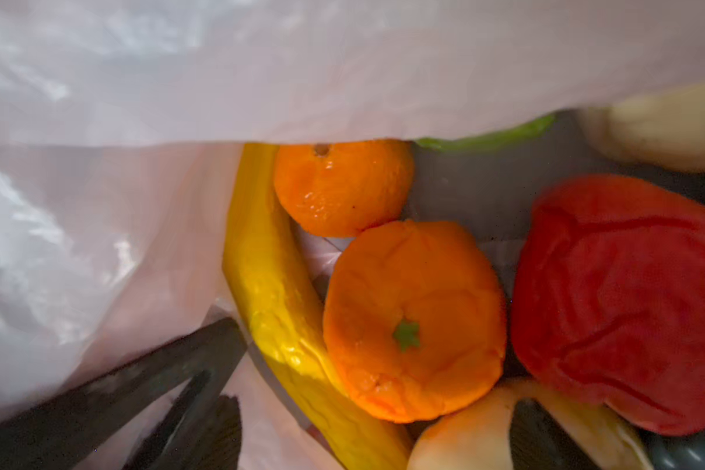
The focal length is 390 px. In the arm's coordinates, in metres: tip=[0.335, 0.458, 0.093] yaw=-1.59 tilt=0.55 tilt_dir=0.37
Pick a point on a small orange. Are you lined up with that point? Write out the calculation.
Small orange: pixel (340, 184)
Where the gripper would land: (392, 369)
Error right in the picture ≈ -0.019 m
Error up in the picture ≈ 0.054 m
Picture right, in the arm's axes = (cos(yaw), sin(yaw)) = (cos(-1.59), sin(-1.59)) = (-0.019, -1.000)
Picture up, in the arm's axes = (-sin(yaw), cos(yaw)) = (1.000, -0.019)
Move = error right × picture right + error up × picture up = -0.019 × (-0.019, -1.000) + 0.054 × (1.000, -0.019) = (0.054, 0.018) m
New position = tip + move = (0.335, 0.458) + (0.054, 0.018) = (0.389, 0.476) m
Length of the move = √(0.054² + 0.018²) = 0.057 m
Lined up (within 0.02 m)? 0.057 ≥ 0.02, so no
